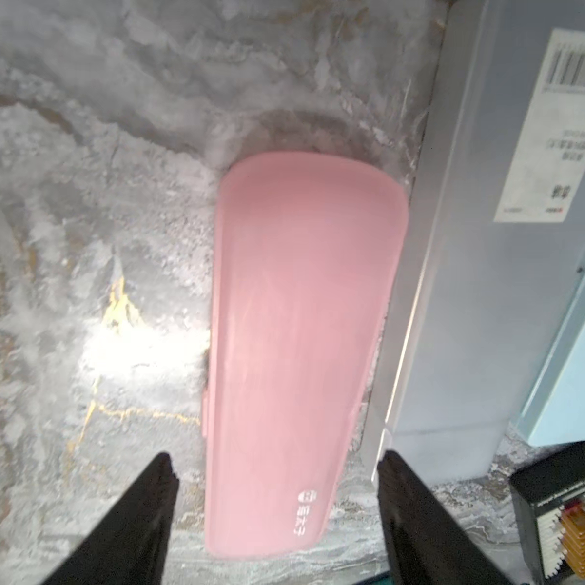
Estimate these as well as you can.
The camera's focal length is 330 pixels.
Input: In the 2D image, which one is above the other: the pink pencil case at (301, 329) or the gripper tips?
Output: the pink pencil case at (301, 329)
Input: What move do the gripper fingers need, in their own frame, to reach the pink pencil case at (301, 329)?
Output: right by 0.3 inches / up by 0.6 inches / forward by 2.0 inches
